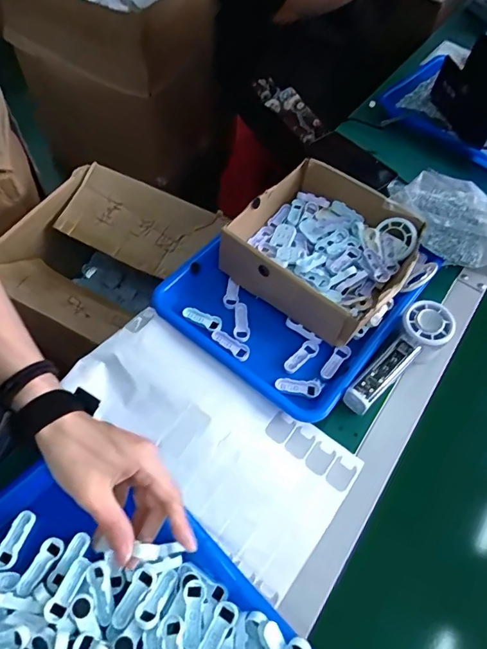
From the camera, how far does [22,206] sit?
41.13 inches

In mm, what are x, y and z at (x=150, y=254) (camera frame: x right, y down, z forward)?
(-200, -150, 954)

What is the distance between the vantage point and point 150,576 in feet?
1.302

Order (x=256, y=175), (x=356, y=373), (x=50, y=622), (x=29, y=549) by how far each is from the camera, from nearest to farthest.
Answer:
(x=50, y=622)
(x=29, y=549)
(x=356, y=373)
(x=256, y=175)

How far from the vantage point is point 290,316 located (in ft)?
1.816

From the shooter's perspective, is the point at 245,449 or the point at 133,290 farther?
the point at 133,290

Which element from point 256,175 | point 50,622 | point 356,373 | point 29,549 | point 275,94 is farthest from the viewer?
point 256,175

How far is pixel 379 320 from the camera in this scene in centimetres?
56.0

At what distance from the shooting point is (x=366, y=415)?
1.667 feet

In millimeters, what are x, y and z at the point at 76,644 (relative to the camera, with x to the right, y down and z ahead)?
(-138, 264, 369)

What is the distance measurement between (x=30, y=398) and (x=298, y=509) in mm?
282

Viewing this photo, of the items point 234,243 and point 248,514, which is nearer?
point 248,514

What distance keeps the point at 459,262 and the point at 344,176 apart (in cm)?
19.4

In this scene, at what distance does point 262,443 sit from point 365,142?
0.592m

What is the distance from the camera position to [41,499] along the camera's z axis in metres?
0.439

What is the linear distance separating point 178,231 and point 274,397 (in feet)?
1.891

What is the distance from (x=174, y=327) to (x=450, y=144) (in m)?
0.582

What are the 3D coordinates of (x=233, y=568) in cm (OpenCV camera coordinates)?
(-0.9, 21.9, 40.1)

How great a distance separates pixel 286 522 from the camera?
0.449 m

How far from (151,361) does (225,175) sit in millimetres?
1082

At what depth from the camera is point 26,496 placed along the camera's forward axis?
43.8 centimetres

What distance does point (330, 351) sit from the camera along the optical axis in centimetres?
54.3
